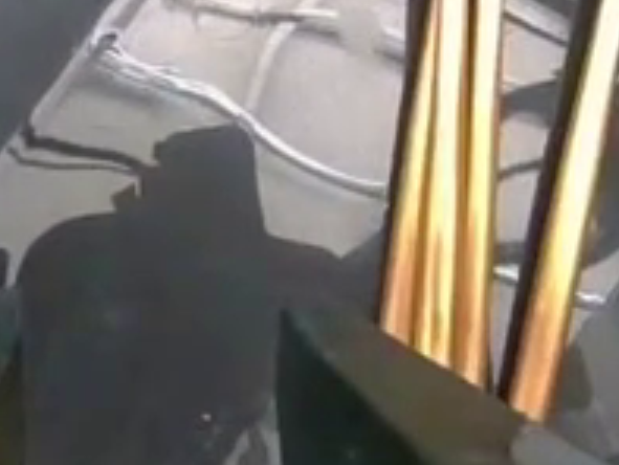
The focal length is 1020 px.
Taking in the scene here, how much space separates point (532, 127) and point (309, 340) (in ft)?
0.345

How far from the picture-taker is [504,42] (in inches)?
7.70

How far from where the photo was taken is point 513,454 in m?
0.076

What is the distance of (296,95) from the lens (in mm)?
192

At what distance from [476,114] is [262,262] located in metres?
0.045

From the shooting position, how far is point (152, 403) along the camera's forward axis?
0.626 feet

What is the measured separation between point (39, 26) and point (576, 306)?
0.360ft

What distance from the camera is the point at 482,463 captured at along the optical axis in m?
0.075

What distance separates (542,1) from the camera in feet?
0.644

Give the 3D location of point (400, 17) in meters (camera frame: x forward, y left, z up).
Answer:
(0.193, -0.016, 0.039)

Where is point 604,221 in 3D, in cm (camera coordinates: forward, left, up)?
(20.0, -5.1, 0.2)

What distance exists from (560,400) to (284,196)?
0.061 m

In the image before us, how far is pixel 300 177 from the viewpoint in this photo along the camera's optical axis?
7.57 inches

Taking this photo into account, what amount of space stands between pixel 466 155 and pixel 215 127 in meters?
0.044

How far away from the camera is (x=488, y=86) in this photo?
18.9cm

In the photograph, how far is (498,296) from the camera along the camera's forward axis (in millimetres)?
196

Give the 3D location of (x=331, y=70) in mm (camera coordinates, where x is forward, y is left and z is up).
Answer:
(192, -3, 30)
